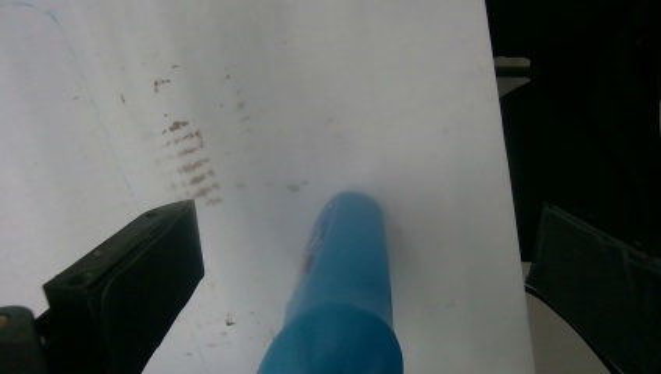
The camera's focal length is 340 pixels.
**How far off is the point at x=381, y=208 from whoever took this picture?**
0.27 meters.

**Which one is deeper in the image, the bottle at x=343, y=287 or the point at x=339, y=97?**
The point at x=339, y=97.

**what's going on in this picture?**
a smooth blue cylindrical object is on a scuffed white surface, with dark gripper fingers on either side of the view.

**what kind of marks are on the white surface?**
brownish smudges and short streaks

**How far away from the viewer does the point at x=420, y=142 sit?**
0.25 meters.

